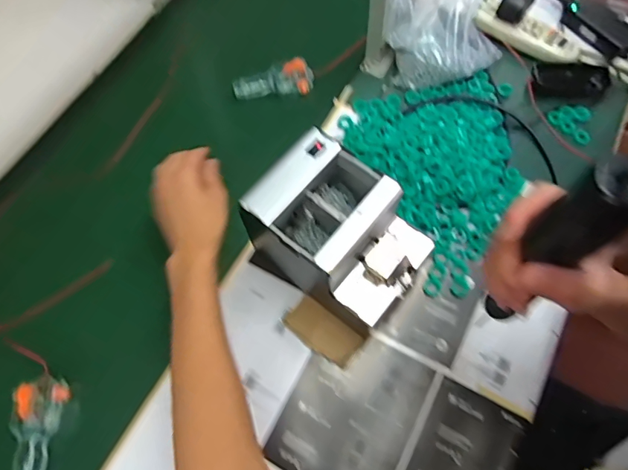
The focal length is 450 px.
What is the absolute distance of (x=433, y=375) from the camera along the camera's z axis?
53.6cm

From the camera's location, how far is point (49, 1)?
86.1 cm

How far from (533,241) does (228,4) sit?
1004 millimetres

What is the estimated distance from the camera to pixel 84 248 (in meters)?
0.83

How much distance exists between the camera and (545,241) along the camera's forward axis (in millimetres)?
293

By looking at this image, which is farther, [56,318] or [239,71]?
[239,71]

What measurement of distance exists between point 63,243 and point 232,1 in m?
0.68

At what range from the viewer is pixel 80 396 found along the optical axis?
27.92 inches

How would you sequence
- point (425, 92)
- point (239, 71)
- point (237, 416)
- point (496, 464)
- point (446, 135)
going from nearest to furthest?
point (237, 416), point (496, 464), point (446, 135), point (425, 92), point (239, 71)

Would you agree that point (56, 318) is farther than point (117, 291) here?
No

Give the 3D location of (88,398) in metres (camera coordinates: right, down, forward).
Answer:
(-0.362, 0.263, 0.714)

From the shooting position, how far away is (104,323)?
786mm

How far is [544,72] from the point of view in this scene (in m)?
0.71

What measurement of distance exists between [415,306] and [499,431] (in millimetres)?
168

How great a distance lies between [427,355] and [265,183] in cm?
28.7

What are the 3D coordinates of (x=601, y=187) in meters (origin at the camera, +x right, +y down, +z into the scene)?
(0.148, -0.025, 0.229)

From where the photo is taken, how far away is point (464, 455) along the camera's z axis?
1.645 ft

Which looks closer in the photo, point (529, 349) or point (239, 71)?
point (529, 349)

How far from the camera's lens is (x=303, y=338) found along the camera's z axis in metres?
0.55

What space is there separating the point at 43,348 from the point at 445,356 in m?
0.61

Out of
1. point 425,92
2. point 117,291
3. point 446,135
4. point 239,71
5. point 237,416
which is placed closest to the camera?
point 237,416

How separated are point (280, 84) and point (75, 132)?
0.41 m

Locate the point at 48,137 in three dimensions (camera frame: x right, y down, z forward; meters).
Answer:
(-0.482, -0.176, 0.809)
